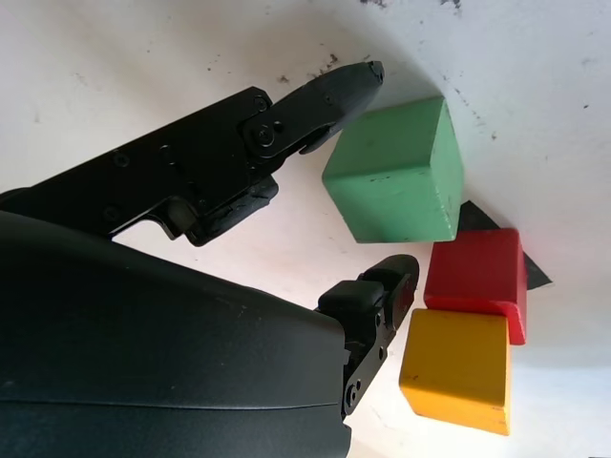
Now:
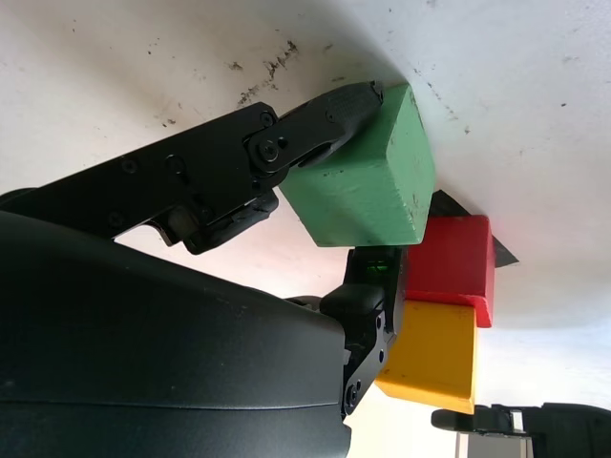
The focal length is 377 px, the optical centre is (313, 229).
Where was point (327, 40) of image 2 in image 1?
[365, 52]
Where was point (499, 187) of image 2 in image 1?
[528, 196]
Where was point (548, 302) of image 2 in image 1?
[587, 334]
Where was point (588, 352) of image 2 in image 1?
out of view
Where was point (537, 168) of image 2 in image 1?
[565, 174]
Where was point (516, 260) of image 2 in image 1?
[548, 281]
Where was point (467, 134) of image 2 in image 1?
[494, 139]
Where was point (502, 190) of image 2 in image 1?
[531, 199]
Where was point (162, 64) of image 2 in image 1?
[218, 79]
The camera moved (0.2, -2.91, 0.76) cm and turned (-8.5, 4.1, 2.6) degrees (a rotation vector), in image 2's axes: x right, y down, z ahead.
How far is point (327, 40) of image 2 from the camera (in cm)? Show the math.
Same point in image 1: (365, 52)
Lens distortion: small
Corrected for the turn = (365, 52) rotated by (8.5, -4.1, -2.6) degrees = (331, -22)
Shift in y = -22 − 40 = -62 px
Pixels from centre = -22 − 229 = -251 px
Depth = (focal length × move down − pixels from centre × move ahead) / shift = (377 × (-2.91) − (-251) × 0.76) / (-62) = (-1097.07 − (-190.76)) / (-62) = -906.31 / (-62) = 14.6 cm
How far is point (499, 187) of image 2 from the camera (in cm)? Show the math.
Same point in image 1: (528, 196)
Lens distortion: small
Corrected for the turn = (528, 196) rotated by (8.5, -4.1, -2.6) degrees = (496, 132)
Shift in y = 132 − 187 = -55 px
Pixels from centre = 132 − 229 = -97 px
Depth = (focal length × move down − pixels from centre × move ahead) / shift = (377 × (-2.91) − (-97) × 0.76) / (-55) = (-1097.07 − (-73.72)) / (-55) = -1023.35 / (-55) = 18.6 cm
